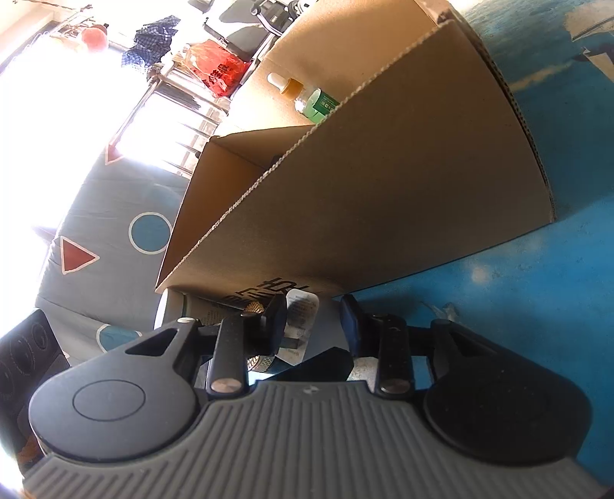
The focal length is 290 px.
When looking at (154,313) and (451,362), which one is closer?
(451,362)

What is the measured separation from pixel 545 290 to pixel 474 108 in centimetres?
9.5

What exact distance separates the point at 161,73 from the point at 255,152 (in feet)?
5.763

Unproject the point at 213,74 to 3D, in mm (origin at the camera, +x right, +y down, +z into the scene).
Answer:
(-484, -789, 1191)

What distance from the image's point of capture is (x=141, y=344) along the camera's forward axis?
0.069 meters

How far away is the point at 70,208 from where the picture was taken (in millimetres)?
1014

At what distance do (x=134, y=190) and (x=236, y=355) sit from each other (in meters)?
1.501

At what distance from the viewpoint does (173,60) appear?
1.603m

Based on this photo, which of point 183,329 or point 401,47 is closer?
point 183,329

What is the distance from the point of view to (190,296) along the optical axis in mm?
236

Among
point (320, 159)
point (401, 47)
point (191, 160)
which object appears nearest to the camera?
point (320, 159)

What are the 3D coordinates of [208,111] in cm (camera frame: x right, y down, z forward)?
(-71.5, -85.1, 175.2)

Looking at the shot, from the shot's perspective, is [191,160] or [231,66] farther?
[191,160]

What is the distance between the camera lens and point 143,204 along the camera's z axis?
1264 mm

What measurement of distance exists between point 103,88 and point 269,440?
2300 millimetres

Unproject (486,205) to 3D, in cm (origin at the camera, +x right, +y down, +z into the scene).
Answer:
(6.8, -1.2, 9.7)

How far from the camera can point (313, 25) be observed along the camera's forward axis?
220mm

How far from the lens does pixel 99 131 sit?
1389 mm

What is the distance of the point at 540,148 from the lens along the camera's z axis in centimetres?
11.8

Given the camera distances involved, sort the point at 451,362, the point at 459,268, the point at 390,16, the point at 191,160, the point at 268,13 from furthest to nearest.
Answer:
the point at 191,160
the point at 268,13
the point at 390,16
the point at 459,268
the point at 451,362

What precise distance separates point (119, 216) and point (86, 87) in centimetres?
116.1

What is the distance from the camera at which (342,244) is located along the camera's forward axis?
0.134 m

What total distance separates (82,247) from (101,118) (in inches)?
38.80
